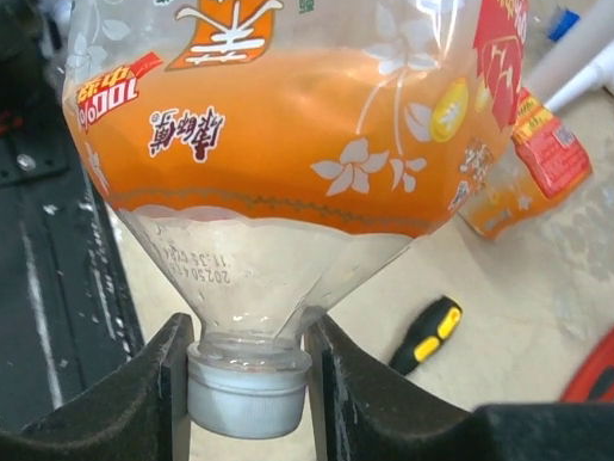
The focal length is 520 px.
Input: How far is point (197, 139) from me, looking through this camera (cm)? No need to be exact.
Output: ~10 centimeters
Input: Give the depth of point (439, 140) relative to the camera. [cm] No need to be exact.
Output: ~10 centimeters
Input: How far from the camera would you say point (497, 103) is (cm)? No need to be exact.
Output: ~11 centimeters
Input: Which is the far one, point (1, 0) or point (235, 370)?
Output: point (1, 0)
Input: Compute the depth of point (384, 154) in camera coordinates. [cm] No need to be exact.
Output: ~9 centimeters
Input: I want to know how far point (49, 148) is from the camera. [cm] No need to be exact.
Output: ~44 centimeters
